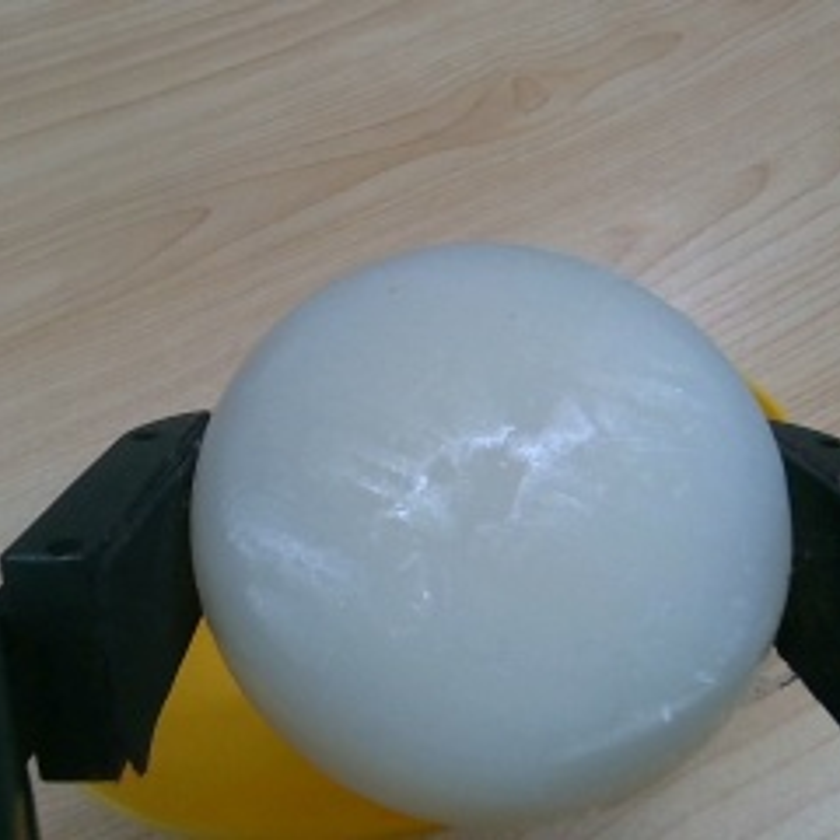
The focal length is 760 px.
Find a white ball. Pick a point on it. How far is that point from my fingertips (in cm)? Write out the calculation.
Where the fingertips would meet: pixel (464, 471), depth ≈ 11.4 cm
White ball: pixel (495, 516), depth ≈ 7.4 cm
Forward = object depth - fingertip depth = 7.4 - 11.4 = -4.0 cm
Right of the fingertips ≈ 0.0 cm
Down from the fingertips ≈ 0.2 cm
Distance = sqrt(forward^2 + right^2 + down^2) = sqrt((-4.0)^2 + 0.0^2 + 0.2^2) = 4.0 cm
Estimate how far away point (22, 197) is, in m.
0.21
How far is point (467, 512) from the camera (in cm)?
7.4
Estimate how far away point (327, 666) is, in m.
0.07
